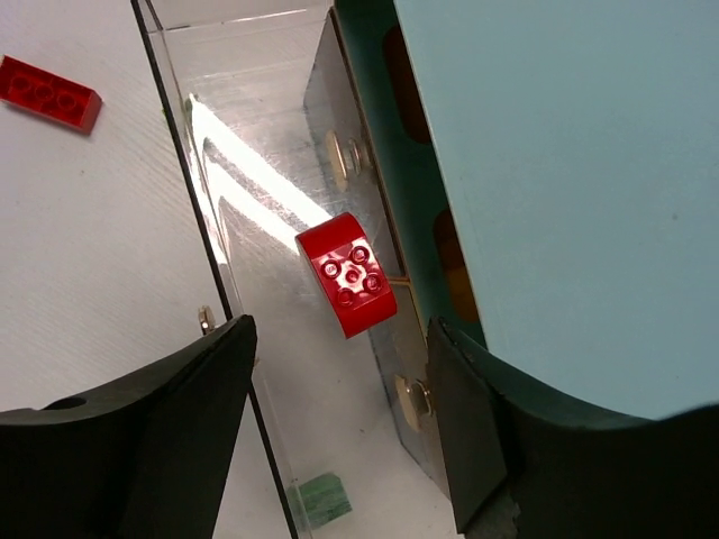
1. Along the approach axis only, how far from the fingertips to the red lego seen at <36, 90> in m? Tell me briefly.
I'd say 0.234 m.
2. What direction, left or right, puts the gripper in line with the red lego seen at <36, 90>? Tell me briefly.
Should be left.
